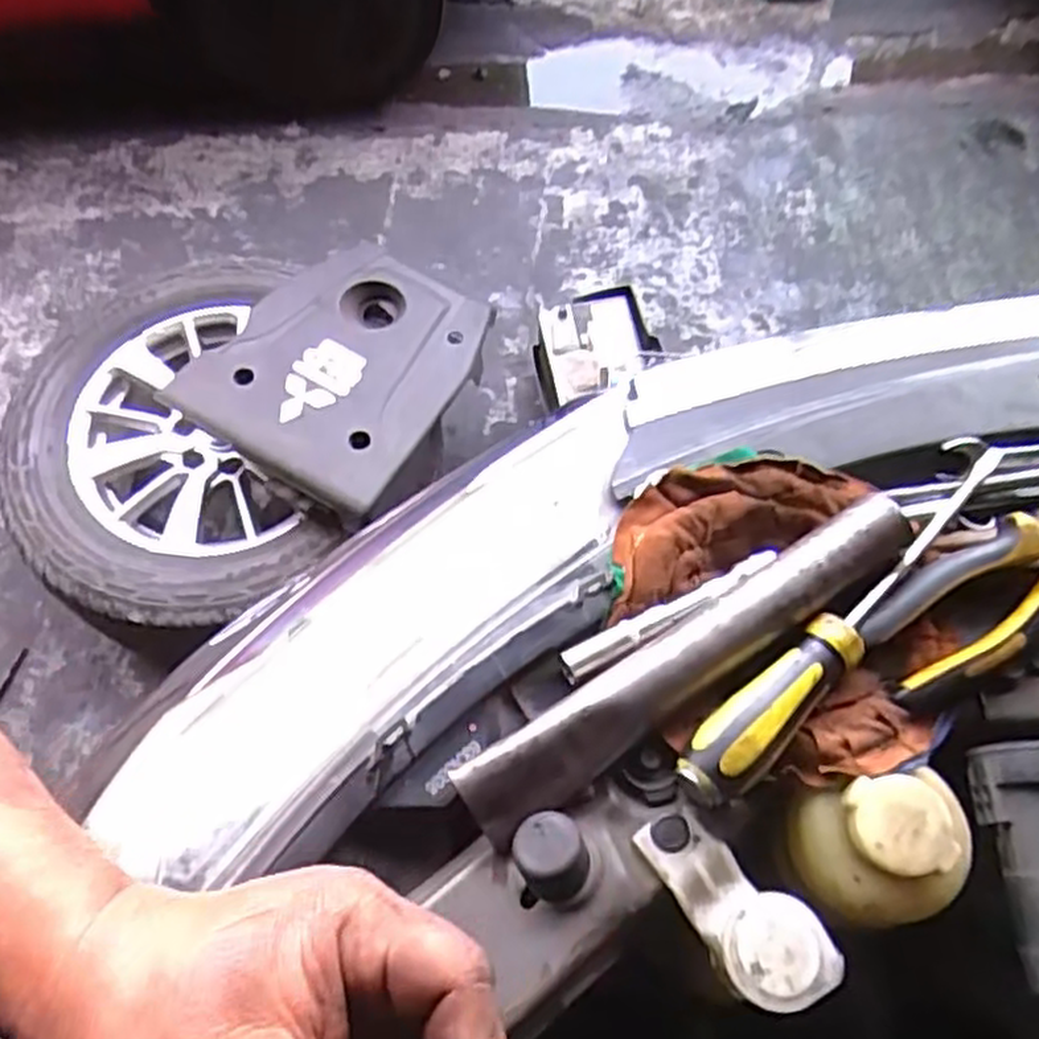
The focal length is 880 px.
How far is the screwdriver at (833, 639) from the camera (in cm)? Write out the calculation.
Edges: (1004, 454), (682, 779)
Actual size across the line of sight ≈ 21.8 cm
Size in the image = √((1004 − 682)² + (779 − 454)²) = 458 px
Depth = focal length × actual size / size in the image = 880 × 21.8 / 458 = 41.9 cm
